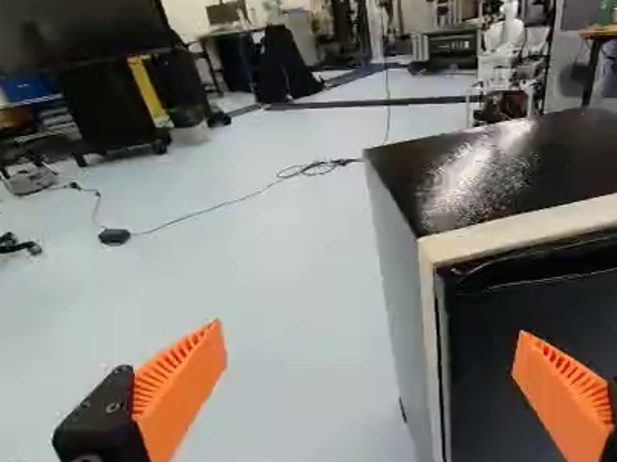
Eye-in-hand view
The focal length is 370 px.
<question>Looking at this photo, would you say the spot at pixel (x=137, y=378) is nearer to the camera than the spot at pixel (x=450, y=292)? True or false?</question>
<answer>True</answer>
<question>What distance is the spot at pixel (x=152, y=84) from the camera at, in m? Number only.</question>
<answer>4.71</answer>
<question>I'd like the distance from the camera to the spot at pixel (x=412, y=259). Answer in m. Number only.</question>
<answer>0.42</answer>
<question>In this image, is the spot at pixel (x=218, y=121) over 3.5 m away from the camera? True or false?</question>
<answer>True</answer>
